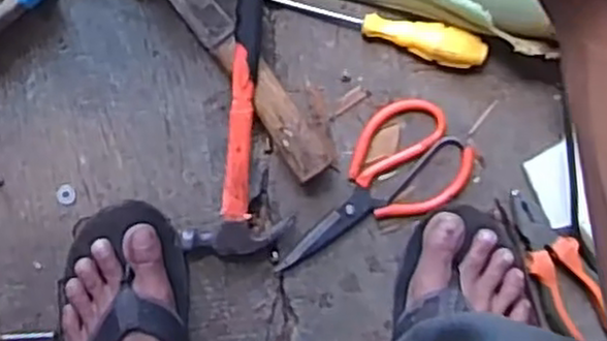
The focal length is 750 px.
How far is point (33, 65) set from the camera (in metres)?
0.654

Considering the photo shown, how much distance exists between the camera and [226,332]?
0.701 meters

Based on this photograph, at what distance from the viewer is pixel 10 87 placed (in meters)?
0.654

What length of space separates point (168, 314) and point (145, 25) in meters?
0.257

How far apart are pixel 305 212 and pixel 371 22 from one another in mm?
178

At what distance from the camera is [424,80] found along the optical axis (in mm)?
674

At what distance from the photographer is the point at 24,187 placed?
2.185 ft

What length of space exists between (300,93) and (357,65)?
5.7cm

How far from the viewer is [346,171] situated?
2.232 feet

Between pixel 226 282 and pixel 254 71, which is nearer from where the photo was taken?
pixel 254 71

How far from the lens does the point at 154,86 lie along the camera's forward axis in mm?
661

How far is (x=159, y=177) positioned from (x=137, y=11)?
14.9 cm

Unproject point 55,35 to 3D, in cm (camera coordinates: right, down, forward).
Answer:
(-22.2, -12.1, 65.2)

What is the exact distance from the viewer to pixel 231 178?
0.652m

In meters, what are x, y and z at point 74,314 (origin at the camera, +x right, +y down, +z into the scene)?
(-0.204, 0.129, 0.661)

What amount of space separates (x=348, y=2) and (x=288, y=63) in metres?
0.075

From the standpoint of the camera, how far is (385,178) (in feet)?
2.253

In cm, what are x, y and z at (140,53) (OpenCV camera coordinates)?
(-14.5, -10.5, 65.8)

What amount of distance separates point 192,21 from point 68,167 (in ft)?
0.570
